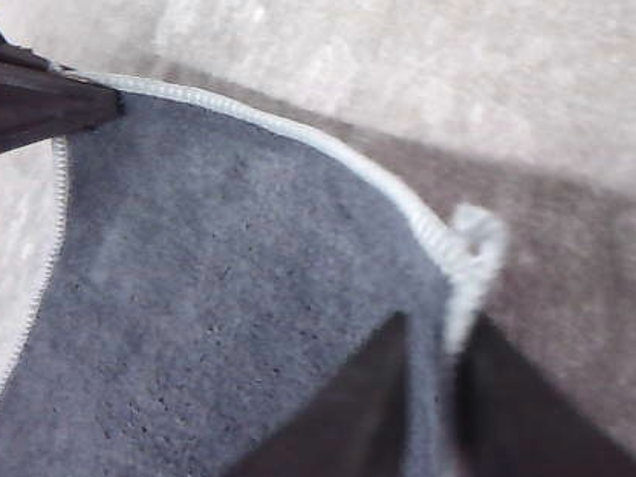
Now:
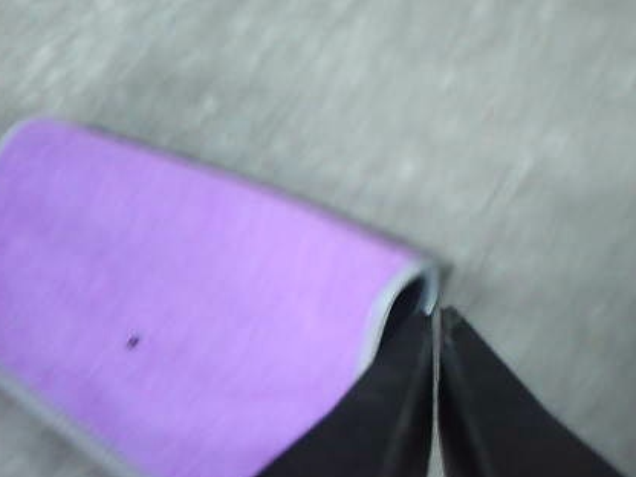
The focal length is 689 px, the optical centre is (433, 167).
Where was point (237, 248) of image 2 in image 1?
out of view
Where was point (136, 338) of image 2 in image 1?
out of view
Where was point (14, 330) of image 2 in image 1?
out of view
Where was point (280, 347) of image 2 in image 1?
out of view
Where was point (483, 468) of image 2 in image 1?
on the gripper
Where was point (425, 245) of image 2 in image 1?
out of view
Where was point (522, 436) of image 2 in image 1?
on the gripper
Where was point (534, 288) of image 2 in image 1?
out of view
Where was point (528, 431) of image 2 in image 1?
on the gripper
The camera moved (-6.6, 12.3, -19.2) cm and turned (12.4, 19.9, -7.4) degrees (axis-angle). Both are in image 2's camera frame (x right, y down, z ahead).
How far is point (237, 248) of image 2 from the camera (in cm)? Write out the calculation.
Match in image 1: out of view, so can't triangulate
Depth by eye ≈ 29.6 cm
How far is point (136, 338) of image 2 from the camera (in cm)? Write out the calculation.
Match in image 1: out of view, so can't triangulate
Depth by eye ≈ 29.2 cm
